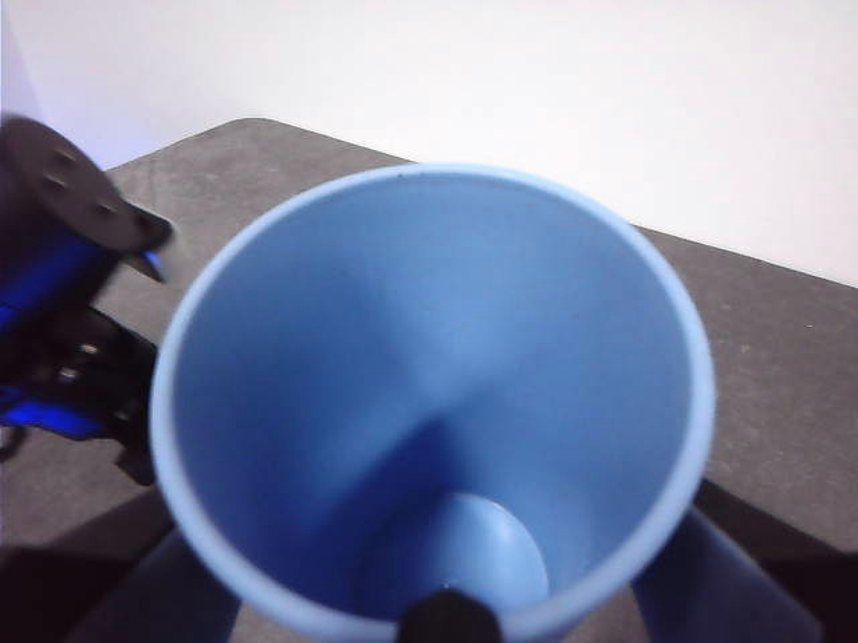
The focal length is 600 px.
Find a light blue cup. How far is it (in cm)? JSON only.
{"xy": [433, 381], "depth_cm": 13.8}
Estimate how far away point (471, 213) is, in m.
0.11
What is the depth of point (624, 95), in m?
0.74
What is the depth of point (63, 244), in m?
0.24
